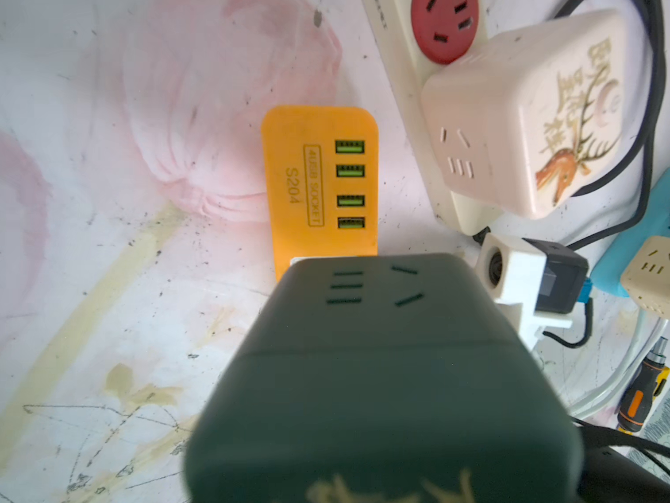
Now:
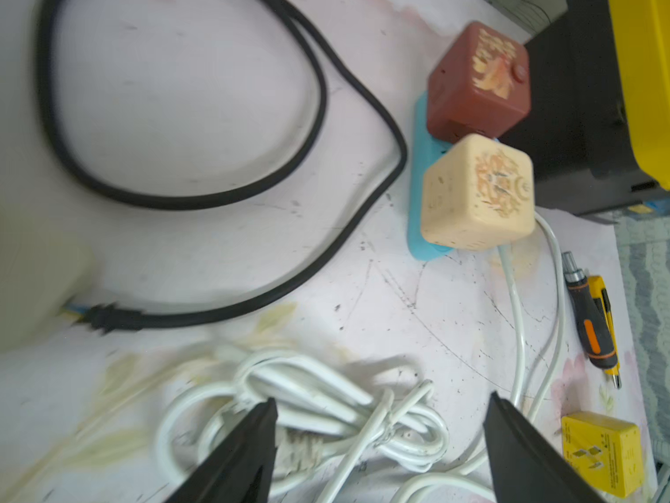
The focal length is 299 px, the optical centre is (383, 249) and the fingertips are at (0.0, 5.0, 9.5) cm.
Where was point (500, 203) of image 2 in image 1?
out of view
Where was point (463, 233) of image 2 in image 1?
[664, 304]
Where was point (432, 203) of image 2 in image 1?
[649, 265]
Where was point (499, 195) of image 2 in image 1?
out of view
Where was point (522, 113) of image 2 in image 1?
out of view
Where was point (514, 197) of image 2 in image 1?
out of view
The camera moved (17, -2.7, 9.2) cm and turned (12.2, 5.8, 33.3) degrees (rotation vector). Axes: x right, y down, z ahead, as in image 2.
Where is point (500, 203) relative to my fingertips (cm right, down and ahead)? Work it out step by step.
Same point in image 1: out of view, so can't triangulate
Depth by eye: about 18.7 cm
Right of the camera: about 7.4 cm
Down from the camera: about -2.7 cm
Offset = (right, down, depth) - fingertips = (7.4, -2.7, 18.7) - (0.0, 5.0, 9.5) = (7.4, -7.7, 9.2) cm
Is that point where the fingertips would close? no
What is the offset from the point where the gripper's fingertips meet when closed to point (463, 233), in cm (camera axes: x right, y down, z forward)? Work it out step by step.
Same point in image 1: (664, 304)
Lens distortion: small
Corrected for the turn = (664, 304) rotated by (-12.2, -5.8, -33.3) degrees = (616, 215)
Disparity in x = 616 - 463 = 153 px
Pixels from centre = 616 - 383 = 233 px
Depth = (focal length * move right - pixels from centre * move ahead) / disparity = (299 * 17 - 233 * 9.2) / 153 = (5083 - 2143.6) / 153 = 2939.4 / 153 = 19.2 cm
Right of the camera = (x - centre x) * depth / focal length = (463 - 383) * 19.2 / 299 = 5.1 cm
Down from the camera = (y - centre y) * depth / focal length = (233 - 249) * 19.2 / 299 = -1.0 cm
Offset = (right, down, depth) - fingertips = (5.1, -1.0, 19.2) - (0.0, 5.0, 9.5) = (5.1, -6.0, 9.7) cm
Is that point where the fingertips would close? no
